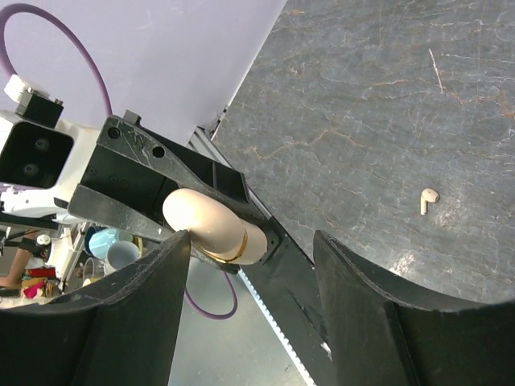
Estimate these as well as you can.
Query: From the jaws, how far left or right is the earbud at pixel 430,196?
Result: 20.9cm to the right
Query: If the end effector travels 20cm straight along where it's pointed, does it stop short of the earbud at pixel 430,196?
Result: No
